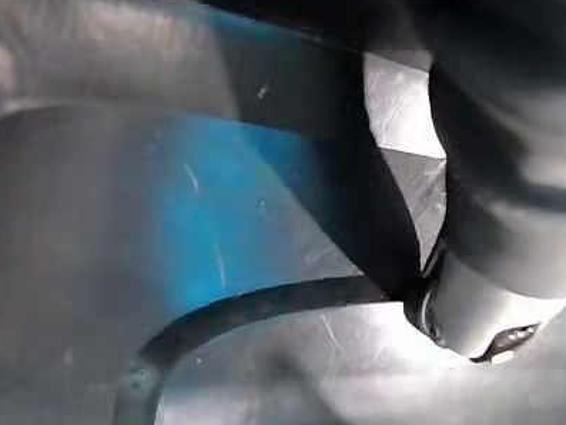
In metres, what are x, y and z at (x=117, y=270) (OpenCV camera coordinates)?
(-0.042, 0.015, 0.121)

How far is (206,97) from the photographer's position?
4.20 inches

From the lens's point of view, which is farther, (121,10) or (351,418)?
(351,418)

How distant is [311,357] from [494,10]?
4.00 inches

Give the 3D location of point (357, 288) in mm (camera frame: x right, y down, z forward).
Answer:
(21, 22, 123)

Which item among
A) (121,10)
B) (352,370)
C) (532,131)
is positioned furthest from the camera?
(352,370)

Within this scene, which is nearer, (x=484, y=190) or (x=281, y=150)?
(x=484, y=190)

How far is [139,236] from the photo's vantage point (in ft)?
0.398

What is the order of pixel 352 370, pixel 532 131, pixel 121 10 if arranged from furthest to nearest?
pixel 352 370
pixel 121 10
pixel 532 131

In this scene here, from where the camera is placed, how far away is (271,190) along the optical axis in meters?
0.117

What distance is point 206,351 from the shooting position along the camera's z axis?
0.130 m

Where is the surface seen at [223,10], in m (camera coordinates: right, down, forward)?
(-0.012, -0.043, 0.096)

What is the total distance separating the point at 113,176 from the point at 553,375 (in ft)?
0.544

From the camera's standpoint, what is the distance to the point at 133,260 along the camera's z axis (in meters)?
0.121

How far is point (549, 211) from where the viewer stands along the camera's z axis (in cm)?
6.7

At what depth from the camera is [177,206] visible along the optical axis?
0.391 ft

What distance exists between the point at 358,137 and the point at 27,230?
83 mm

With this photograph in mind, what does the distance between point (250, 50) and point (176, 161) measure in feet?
0.109

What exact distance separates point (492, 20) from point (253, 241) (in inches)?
3.10

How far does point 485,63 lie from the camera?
0.070 meters

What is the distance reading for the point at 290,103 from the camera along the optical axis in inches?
4.31

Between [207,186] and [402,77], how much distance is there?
0.058 metres

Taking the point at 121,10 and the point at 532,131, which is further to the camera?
the point at 121,10
